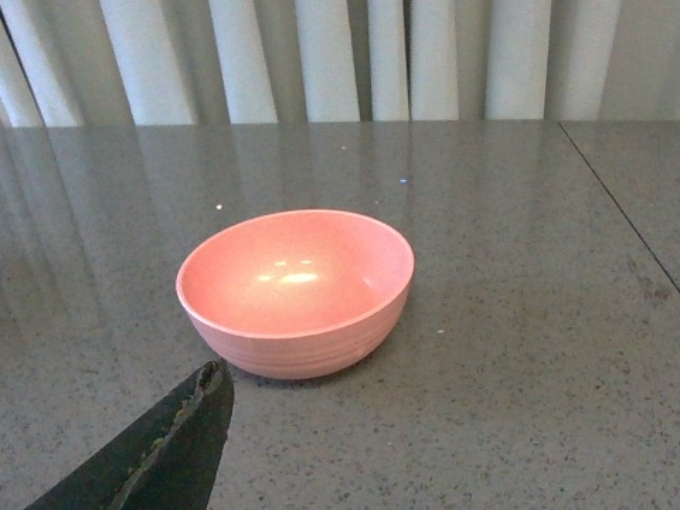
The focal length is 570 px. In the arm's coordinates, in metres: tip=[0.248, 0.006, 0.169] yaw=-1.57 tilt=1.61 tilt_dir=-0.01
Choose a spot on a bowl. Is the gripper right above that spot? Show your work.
Bowl: at (295, 291)
Going straight down, the gripper lands: below the image
Error right in the image ≈ -0.084 m
Error up in the image ≈ 0.257 m
Image right, in the arm's axes = (cos(yaw), sin(yaw)) = (cos(-1.57), sin(-1.57)) = (0.001, -1.000)
Image up, in the arm's axes = (-sin(yaw), cos(yaw)) = (1.000, 0.001)
Move = error right × image right + error up × image up = -0.084 × (0.001, -1.000) + 0.257 × (1.000, 0.001) = (0.257, 0.084) m
New position = tip + move = (0.248, 0.006) + (0.257, 0.084) = (0.505, 0.090) m
Length of the move = √(0.257² + 0.084²) = 0.270 m
Lined up (within 0.02 m)? 0.270 ≥ 0.02, so no
